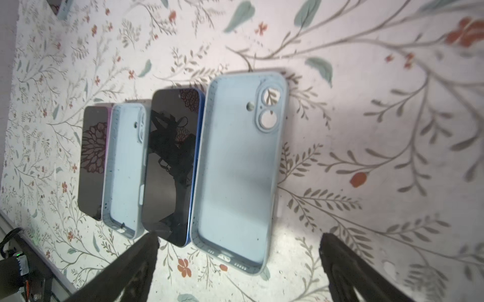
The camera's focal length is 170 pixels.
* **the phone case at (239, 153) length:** 15.8cm.
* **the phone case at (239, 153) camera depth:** 15.0cm.
